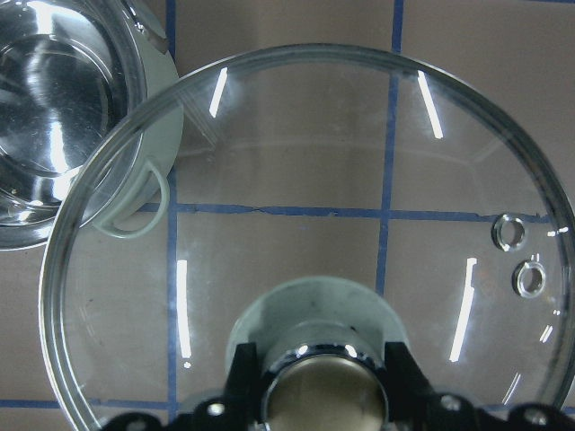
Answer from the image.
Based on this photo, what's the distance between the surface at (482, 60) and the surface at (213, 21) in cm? 29 cm.
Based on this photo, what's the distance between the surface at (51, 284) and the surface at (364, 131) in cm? 34 cm.
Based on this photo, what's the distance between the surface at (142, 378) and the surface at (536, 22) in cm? 56 cm.
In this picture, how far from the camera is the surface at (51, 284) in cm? 18 cm.
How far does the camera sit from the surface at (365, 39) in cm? 44 cm.
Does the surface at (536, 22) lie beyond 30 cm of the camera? Yes.
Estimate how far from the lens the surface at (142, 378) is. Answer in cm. 44 cm.
